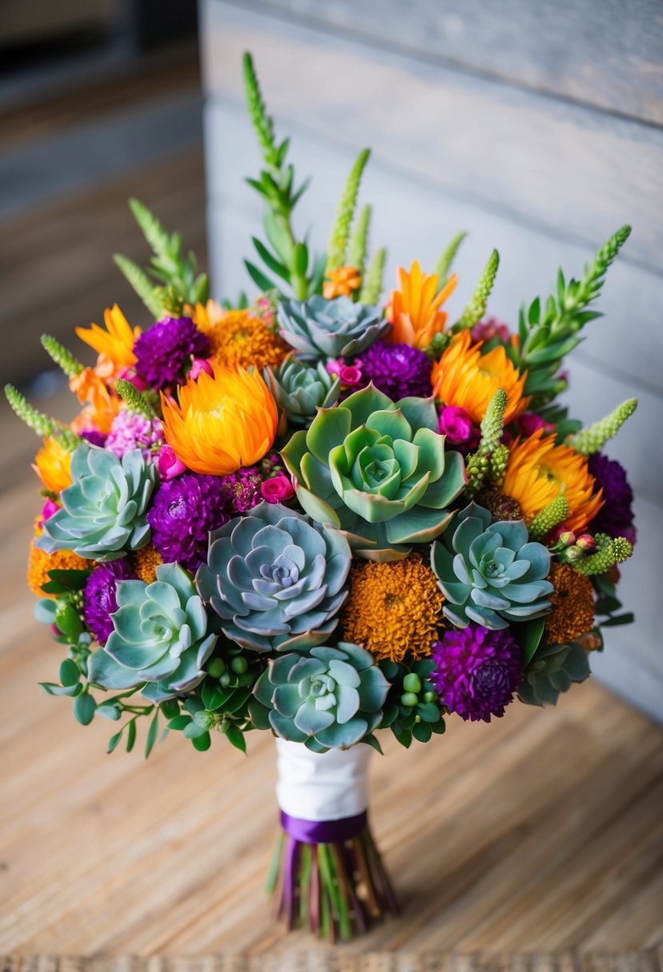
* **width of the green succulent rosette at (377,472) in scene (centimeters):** 7.7
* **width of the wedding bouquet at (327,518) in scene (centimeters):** 26.9
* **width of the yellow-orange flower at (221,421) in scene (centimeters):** 5.1
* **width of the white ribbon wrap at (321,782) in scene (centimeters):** 4.7
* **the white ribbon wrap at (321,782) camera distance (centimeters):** 82.7
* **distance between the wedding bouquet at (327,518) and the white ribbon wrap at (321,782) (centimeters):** 18.9
